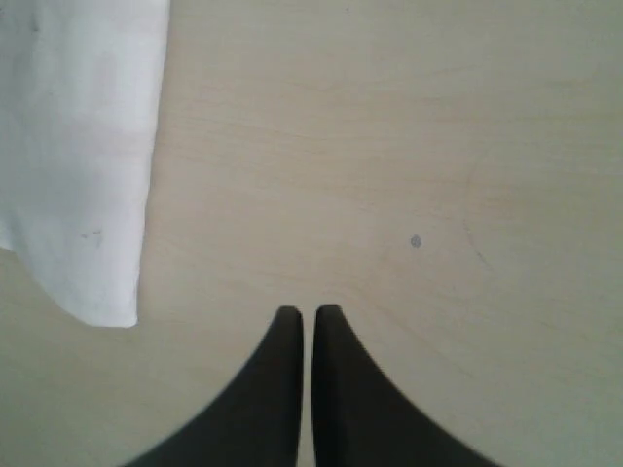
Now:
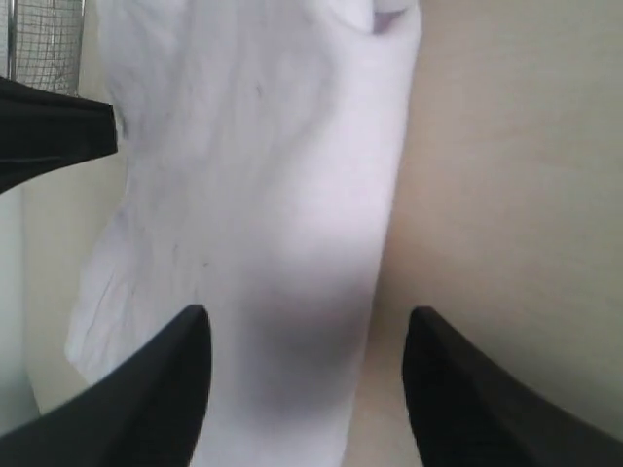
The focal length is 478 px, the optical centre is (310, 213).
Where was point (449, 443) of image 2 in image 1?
on the gripper
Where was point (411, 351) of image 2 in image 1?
on the gripper
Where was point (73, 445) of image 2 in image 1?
on the gripper
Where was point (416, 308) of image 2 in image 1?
on the gripper
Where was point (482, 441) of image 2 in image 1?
on the gripper
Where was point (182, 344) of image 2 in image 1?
on the gripper
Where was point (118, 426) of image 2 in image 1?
on the gripper
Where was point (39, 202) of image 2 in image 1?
out of view
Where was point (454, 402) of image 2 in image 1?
on the gripper
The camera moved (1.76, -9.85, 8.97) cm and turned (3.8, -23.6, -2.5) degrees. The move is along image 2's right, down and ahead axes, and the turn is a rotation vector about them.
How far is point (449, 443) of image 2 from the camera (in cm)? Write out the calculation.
In image 1: it moves with the camera, so can't triangulate
Estimated depth ≈ 8.8 cm
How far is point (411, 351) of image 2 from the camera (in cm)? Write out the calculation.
In image 1: it moves with the camera, so can't triangulate
Estimated depth ≈ 11.1 cm
